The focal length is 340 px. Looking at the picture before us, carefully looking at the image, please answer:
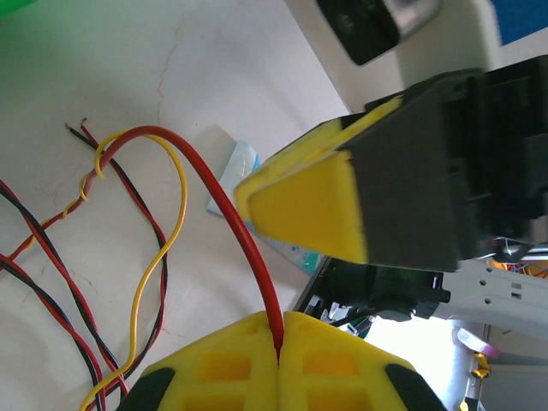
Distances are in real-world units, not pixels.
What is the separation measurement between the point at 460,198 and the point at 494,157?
0.060 ft

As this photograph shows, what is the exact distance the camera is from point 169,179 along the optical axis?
33.0cm

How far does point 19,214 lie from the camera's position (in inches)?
9.71

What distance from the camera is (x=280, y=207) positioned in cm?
10.8

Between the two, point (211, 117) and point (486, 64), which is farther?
point (211, 117)

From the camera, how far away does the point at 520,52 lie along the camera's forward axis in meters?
0.455

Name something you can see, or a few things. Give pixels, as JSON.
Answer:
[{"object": "yellow strand", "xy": [167, 248]}, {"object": "red cable", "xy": [231, 214]}]

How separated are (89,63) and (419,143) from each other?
11.99 inches

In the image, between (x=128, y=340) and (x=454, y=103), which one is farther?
(x=128, y=340)

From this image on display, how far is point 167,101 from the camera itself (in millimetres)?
341

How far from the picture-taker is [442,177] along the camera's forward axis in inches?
4.05

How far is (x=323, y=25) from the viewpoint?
22.12 inches

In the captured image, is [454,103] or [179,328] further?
[179,328]

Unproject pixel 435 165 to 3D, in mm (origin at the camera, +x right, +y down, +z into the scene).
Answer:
(49, -12, 102)

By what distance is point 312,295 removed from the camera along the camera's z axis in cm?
42.4

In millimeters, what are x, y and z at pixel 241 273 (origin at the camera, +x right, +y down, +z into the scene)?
(-37, 75, 370)

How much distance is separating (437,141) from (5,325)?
0.951 feet

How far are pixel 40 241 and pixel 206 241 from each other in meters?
0.144
